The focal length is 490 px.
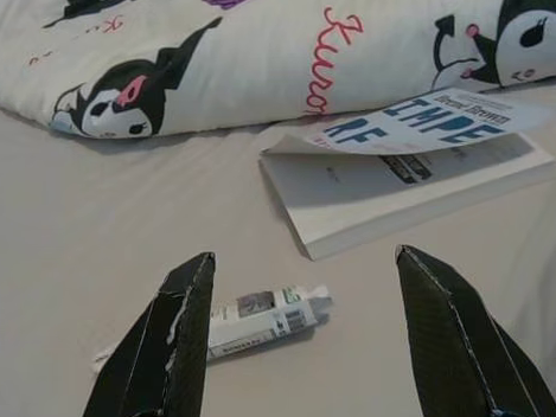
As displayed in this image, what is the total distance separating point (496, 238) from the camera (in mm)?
323

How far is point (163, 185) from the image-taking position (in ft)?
1.461

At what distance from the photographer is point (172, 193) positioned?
432 mm

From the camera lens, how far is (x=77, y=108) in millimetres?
509

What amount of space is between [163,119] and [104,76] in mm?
93

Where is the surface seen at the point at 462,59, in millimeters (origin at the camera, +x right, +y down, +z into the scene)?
(169, -136, 441)

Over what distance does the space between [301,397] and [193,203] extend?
203 millimetres

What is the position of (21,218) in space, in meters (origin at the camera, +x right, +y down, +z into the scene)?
(-0.235, 0.009, 0.441)

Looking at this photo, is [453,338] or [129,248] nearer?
[453,338]

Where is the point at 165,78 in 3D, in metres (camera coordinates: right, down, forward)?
(-0.107, -0.123, 0.454)

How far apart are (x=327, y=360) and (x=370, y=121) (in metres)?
0.235

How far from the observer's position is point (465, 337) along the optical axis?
0.259ft

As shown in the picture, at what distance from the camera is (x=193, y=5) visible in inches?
25.87

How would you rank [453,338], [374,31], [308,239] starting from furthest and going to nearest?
[374,31] → [308,239] → [453,338]

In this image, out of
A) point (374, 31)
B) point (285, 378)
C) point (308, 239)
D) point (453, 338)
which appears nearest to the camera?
point (453, 338)

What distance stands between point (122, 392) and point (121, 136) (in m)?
0.463

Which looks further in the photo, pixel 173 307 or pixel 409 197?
pixel 409 197

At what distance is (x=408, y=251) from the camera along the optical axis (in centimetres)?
10.9

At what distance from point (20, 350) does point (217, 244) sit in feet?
0.486

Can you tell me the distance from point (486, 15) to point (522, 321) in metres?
0.277

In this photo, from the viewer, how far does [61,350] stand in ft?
1.037

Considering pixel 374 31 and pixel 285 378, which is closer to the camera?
pixel 285 378

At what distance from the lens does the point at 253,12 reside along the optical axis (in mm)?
456
